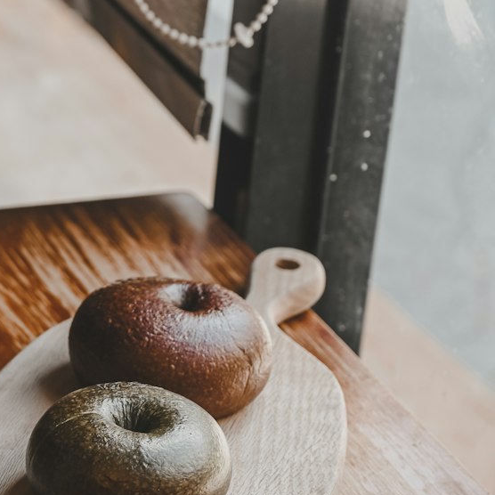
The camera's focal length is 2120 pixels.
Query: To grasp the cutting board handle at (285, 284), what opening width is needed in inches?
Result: About 1.7 inches
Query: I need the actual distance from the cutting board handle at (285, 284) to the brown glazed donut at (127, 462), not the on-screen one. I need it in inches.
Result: About 11.7 inches
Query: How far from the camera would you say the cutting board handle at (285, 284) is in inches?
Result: About 50.1 inches
